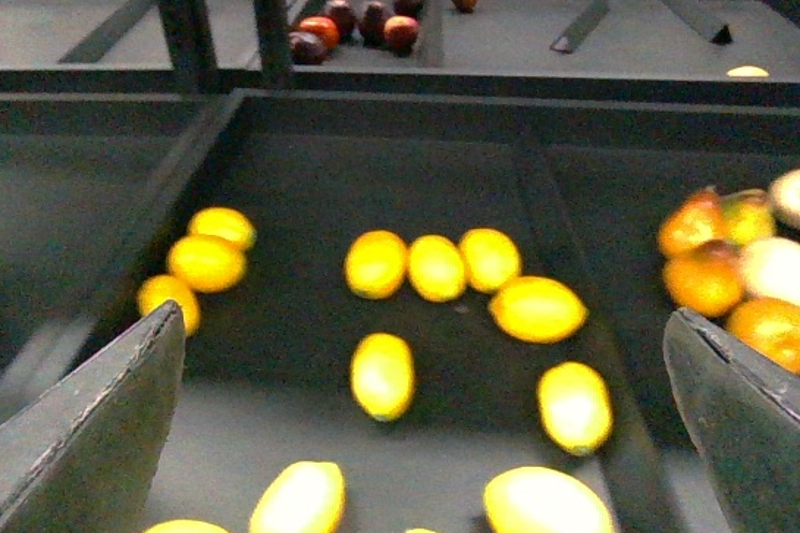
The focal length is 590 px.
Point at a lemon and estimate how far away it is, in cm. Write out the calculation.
Position in the image: (533, 309)
Edge pixels: (509, 281), (564, 336)
Size in pixels = sqrt((564 - 509)^2 + (336 - 281)^2) = 78 px
Actual size ≈ 7.8 cm
Depth = focal length * actual size / size in pixels = 590 * 7.8 / 78 = 59.0 cm
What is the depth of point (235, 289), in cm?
68.7
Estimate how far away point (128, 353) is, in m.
0.08
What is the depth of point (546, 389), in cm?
51.8
